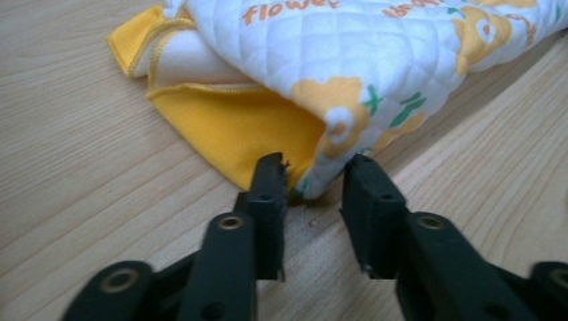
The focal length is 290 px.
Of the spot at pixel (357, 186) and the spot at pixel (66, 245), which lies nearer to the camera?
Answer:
The spot at pixel (357, 186) sits closer.
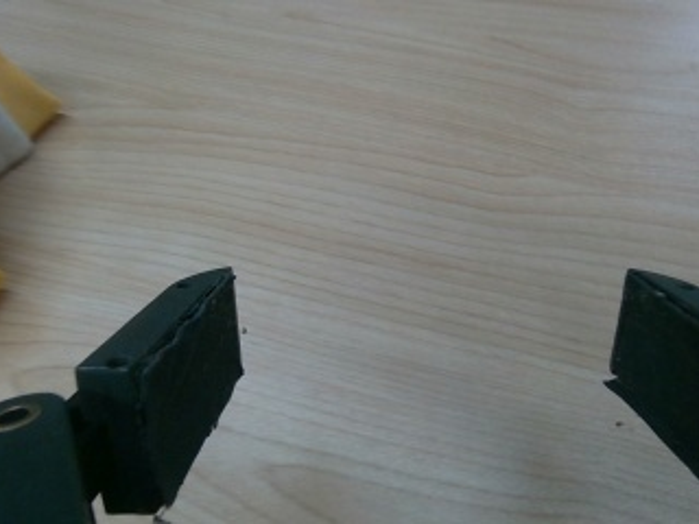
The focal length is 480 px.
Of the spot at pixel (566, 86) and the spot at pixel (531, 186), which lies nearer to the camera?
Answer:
The spot at pixel (531, 186) sits closer.
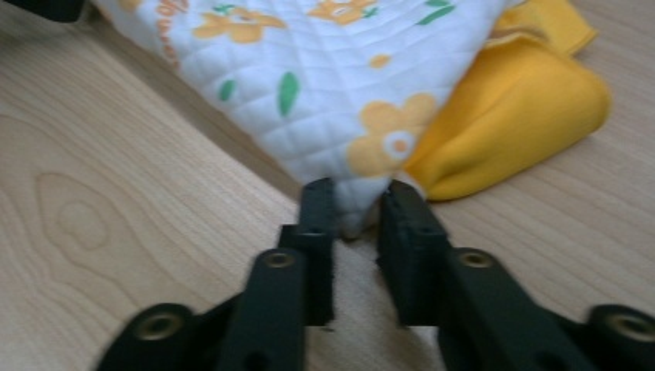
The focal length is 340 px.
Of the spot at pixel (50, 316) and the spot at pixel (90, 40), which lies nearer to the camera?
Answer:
The spot at pixel (50, 316) sits closer.
